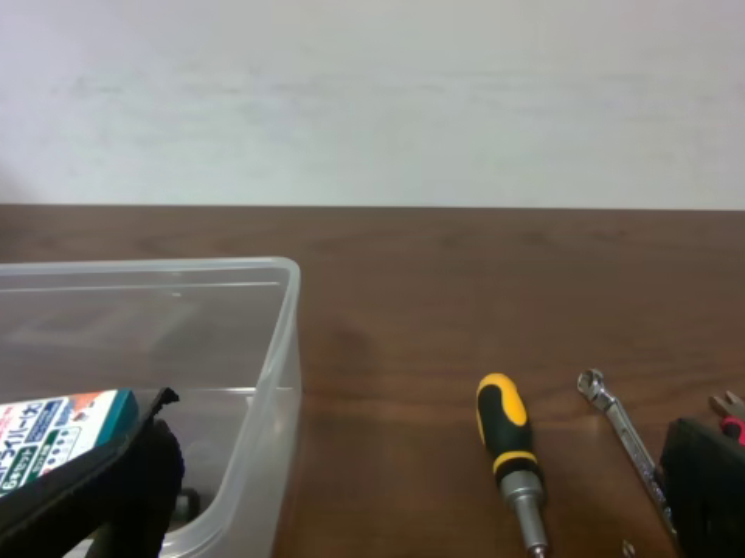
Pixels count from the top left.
Would turning the camera left swing it away from or toward the yellow-and-black screwdriver @ (x=509, y=450)?
A: away from
B: toward
=> A: away from
If the arm carries something sideways from the wrench @ (x=624, y=437) to the yellow-and-black screwdriver @ (x=509, y=450), which direction does it move across the picture, left or right?
A: left
B: right
=> A: left
Which side of the wrench @ (x=624, y=437) would you tap to send it toward the middle of the picture, right or left?
A: left
B: right
=> B: right
